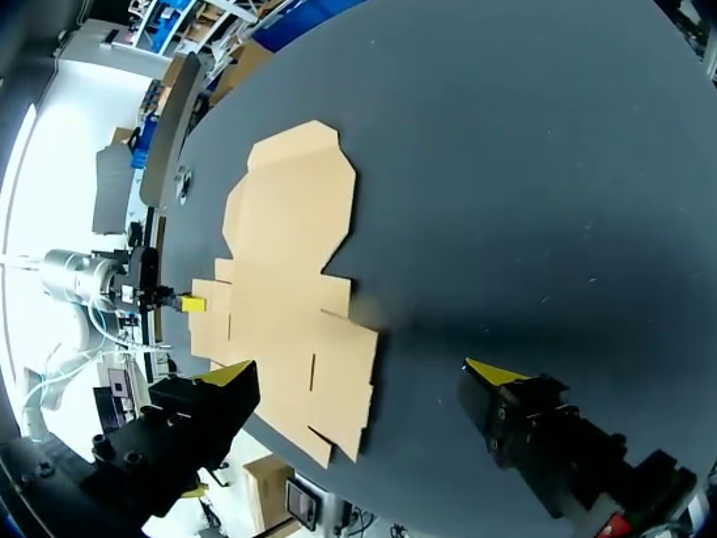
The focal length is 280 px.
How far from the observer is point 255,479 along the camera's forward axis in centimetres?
94.6

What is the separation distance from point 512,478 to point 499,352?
0.115 m

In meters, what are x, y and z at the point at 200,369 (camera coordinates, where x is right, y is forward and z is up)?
(-0.328, 0.479, -0.208)

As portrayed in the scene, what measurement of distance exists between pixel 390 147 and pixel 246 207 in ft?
0.812

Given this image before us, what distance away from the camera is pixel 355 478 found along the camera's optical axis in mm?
238

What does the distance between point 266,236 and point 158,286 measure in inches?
9.89

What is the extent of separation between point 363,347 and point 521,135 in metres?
0.224

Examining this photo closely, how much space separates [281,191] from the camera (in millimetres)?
334

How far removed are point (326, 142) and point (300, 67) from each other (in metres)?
0.199

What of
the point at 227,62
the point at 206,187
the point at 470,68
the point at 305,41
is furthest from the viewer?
the point at 227,62

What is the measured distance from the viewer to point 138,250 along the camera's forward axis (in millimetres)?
360

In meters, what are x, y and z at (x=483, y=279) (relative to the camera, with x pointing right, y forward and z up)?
(0.091, 0.186, -0.007)

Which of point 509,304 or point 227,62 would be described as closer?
point 509,304

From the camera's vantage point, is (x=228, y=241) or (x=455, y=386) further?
(x=228, y=241)

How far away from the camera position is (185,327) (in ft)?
1.778

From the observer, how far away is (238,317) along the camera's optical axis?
0.379 metres

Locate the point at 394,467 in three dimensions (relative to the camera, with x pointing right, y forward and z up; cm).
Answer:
(3.4, 21.3, -19.0)

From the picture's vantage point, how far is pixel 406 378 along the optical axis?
0.710 feet

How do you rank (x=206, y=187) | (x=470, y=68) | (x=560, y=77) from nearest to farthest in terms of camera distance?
(x=560, y=77)
(x=470, y=68)
(x=206, y=187)

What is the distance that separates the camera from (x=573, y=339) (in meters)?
0.141

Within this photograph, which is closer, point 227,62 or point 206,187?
point 206,187

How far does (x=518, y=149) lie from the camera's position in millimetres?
171

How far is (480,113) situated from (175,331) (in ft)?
2.500
